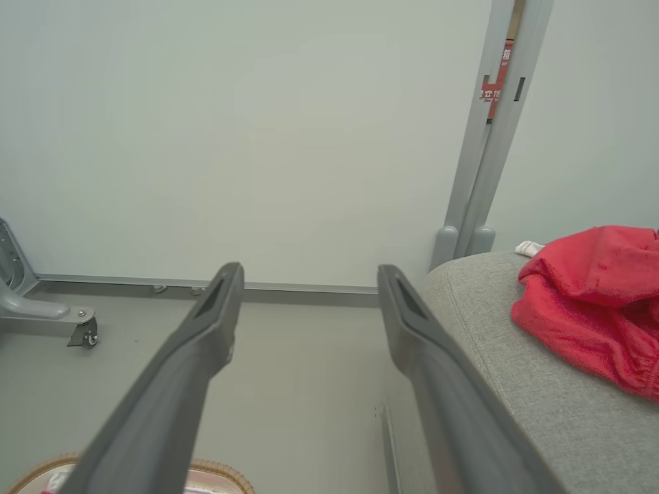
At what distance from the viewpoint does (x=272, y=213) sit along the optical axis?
67.3 cm

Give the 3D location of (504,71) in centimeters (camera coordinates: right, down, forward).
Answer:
(26.7, -26.9, 54.6)

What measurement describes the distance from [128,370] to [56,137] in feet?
1.574

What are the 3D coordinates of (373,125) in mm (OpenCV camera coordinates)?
(73, -206, 588)

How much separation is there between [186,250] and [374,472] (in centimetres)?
56.7

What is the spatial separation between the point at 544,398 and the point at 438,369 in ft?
0.743

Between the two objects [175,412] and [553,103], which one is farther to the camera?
[553,103]

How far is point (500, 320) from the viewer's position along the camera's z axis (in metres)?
0.306

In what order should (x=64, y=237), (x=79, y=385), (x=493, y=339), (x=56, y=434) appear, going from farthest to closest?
(x=64, y=237) → (x=79, y=385) → (x=56, y=434) → (x=493, y=339)

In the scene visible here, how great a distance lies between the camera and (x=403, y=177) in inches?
24.87

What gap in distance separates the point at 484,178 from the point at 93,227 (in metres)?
0.804

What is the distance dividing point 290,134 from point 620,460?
0.571 m

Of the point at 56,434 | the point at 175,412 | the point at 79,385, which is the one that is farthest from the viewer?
the point at 79,385

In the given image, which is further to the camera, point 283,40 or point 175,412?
point 283,40

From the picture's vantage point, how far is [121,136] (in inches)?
23.57

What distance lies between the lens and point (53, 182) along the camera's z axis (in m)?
0.645

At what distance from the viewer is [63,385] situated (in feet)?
1.953

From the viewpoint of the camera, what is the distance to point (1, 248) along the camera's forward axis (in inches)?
27.32

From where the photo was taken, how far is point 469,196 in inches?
25.56

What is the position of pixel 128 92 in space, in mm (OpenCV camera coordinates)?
(-348, -268, 561)

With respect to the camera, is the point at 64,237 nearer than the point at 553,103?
No

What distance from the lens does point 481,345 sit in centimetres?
29.4

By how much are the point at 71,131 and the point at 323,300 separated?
0.642 meters
